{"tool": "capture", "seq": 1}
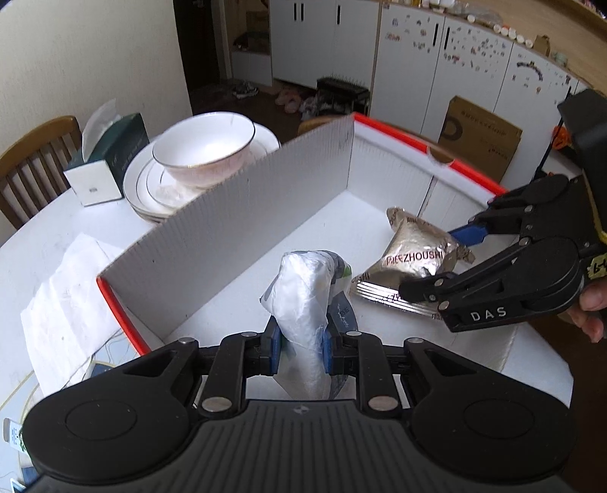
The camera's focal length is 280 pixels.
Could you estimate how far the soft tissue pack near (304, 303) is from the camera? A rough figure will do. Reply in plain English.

It's roughly 0.12 m from the lens.

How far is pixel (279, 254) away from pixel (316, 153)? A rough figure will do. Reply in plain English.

It's about 0.11 m.

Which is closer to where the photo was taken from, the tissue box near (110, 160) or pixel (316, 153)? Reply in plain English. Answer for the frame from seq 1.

Pixel (316, 153) is closest.

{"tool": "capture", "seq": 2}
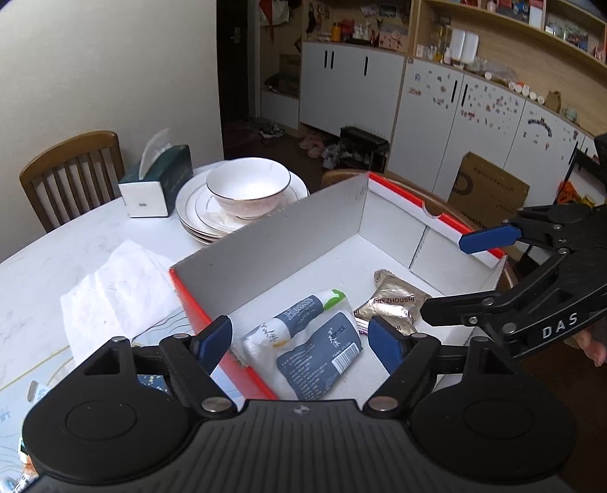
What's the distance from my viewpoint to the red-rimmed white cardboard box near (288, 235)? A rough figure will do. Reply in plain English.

Somewhere near 0.32 m.

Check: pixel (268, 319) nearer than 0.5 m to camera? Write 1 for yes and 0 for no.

1

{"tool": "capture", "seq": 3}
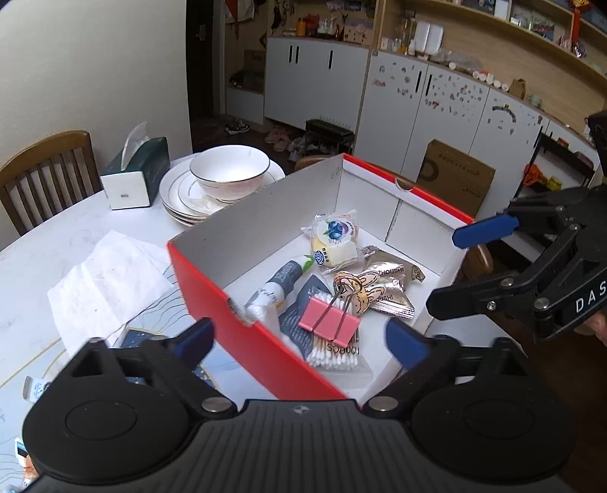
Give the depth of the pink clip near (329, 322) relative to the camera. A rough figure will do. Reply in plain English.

The depth is 0.26 m.

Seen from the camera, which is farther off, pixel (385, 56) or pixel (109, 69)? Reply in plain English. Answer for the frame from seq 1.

Looks like pixel (385, 56).

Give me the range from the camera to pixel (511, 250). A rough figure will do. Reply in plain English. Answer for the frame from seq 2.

Estimated at 1.48 m.

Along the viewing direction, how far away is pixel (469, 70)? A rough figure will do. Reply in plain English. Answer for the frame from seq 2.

Estimated at 1.29 m.

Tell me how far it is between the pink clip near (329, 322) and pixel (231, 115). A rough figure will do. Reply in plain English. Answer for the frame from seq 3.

It comes to 3.07 m.

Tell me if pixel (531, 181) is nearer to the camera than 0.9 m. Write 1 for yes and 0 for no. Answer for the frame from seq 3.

0

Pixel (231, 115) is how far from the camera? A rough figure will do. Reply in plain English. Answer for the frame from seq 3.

Pixel (231, 115) sits about 2.78 m away.

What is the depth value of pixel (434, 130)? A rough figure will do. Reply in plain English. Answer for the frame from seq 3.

Its depth is about 1.54 m.

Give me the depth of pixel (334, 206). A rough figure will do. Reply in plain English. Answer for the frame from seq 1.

I'd estimate 0.33 m.

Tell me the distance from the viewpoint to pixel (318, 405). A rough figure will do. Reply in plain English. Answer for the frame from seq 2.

0.06 m from the camera.

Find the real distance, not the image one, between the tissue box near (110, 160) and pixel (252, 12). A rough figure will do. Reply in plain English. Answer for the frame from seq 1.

The distance is about 2.50 m.

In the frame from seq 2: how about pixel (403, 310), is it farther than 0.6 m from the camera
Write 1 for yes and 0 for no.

0

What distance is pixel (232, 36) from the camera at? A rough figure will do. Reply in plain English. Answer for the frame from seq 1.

2.15 m from the camera.

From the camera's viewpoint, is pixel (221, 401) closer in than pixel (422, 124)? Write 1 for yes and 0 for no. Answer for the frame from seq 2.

1

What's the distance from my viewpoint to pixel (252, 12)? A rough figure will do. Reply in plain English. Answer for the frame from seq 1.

That's 1.81 m.

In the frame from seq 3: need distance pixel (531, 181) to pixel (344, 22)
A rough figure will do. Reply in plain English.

Best guess: 1.83 m.

